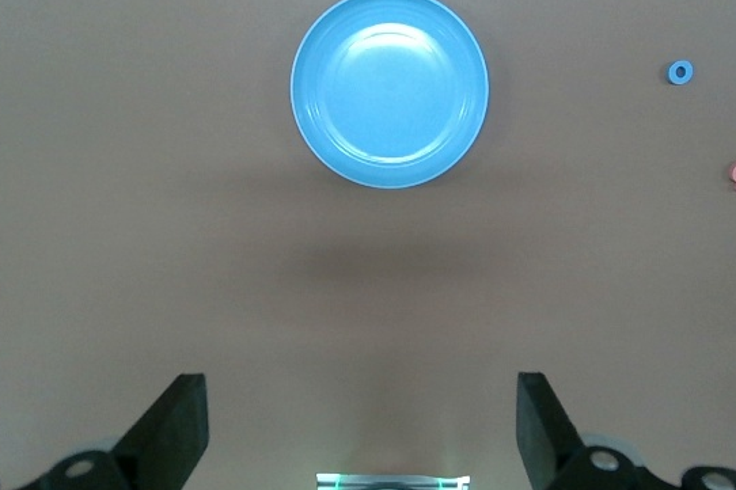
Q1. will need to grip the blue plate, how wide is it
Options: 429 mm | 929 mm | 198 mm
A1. 198 mm

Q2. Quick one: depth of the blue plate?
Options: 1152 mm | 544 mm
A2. 544 mm

